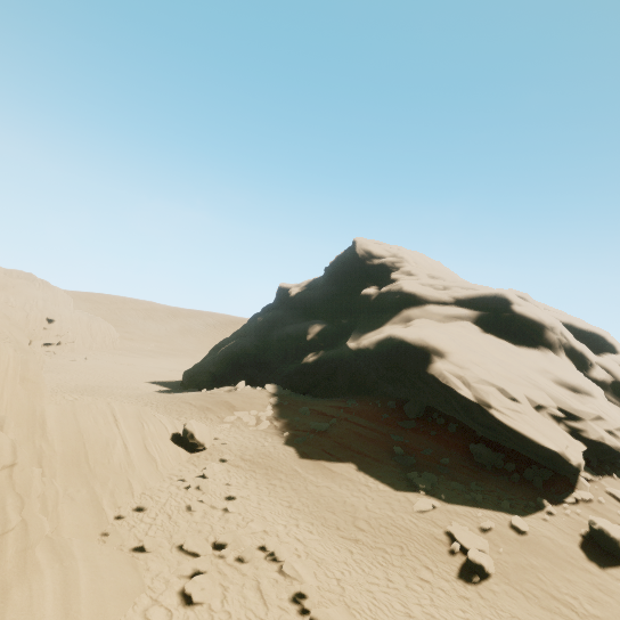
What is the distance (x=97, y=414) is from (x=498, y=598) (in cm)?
1707

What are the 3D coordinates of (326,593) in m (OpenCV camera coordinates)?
(0.49, 7.64, 10.38)

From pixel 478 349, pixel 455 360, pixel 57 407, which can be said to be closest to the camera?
pixel 57 407

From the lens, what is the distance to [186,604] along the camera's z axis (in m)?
9.27

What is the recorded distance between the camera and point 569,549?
517 inches

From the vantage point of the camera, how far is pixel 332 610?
8.67 metres

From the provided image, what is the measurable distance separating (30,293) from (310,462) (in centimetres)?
6471

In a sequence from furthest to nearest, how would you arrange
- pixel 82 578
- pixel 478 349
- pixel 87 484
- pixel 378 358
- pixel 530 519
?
pixel 378 358 → pixel 478 349 → pixel 530 519 → pixel 87 484 → pixel 82 578

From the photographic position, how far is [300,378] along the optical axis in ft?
105

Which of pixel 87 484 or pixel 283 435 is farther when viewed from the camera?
pixel 283 435

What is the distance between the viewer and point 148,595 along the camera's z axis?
932cm

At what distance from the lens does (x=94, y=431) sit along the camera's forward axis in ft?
52.4

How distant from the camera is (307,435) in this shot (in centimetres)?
2151

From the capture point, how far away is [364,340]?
28.3 m

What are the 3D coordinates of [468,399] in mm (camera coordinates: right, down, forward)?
(8253, 4554, 18798)

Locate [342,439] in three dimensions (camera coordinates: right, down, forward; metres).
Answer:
(1.87, 7.10, 20.66)

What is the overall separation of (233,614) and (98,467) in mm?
8263

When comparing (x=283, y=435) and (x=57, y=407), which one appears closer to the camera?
(x=57, y=407)

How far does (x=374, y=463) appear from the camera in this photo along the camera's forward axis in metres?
18.5

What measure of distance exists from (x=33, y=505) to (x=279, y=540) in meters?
7.14

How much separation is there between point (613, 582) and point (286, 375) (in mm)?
24457

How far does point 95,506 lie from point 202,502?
140 inches

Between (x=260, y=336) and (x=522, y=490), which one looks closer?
(x=522, y=490)
